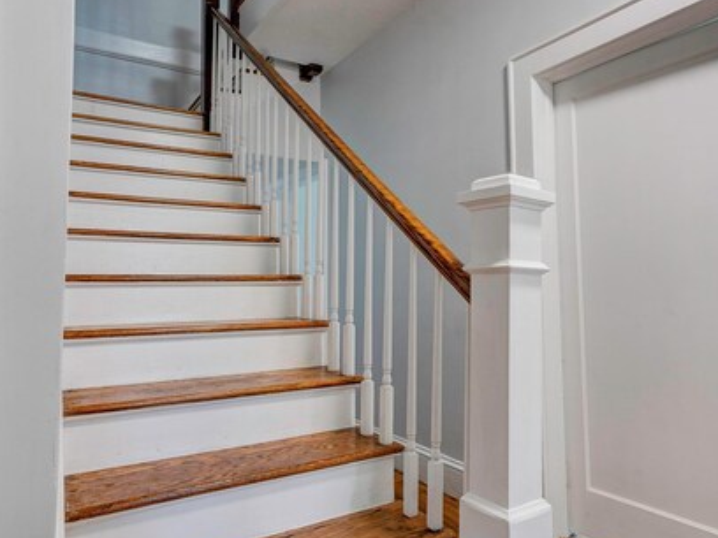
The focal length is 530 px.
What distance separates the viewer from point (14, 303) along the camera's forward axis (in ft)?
1.59

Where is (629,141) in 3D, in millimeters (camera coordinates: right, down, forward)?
(1022, -483, 1960)

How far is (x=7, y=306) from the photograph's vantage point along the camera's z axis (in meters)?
0.48

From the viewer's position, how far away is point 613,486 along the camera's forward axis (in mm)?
1993

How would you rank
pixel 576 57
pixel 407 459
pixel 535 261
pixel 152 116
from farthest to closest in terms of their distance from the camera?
1. pixel 152 116
2. pixel 576 57
3. pixel 407 459
4. pixel 535 261

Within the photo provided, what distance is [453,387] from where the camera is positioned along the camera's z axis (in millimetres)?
2503

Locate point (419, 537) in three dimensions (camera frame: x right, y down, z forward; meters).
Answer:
(0.17, 0.73, 1.47)

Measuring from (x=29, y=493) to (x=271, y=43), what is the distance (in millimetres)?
3328

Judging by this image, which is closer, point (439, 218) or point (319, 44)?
point (439, 218)

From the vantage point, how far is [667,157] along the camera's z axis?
1841 mm

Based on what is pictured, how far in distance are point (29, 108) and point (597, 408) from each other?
6.89 feet

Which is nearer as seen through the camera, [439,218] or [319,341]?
[319,341]

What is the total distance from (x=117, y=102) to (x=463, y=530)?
9.58 feet

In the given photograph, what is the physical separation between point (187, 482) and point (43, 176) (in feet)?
3.71

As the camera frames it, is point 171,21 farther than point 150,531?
Yes

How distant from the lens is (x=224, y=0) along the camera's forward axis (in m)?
4.53

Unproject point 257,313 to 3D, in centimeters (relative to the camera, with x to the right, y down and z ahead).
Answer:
(-40, 18, 219)

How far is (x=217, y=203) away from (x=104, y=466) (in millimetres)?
1356

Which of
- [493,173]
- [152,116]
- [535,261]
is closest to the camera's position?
[535,261]

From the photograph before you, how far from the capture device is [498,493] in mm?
1194

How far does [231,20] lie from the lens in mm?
3503

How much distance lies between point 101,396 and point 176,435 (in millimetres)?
244

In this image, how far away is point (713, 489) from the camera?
66.9 inches
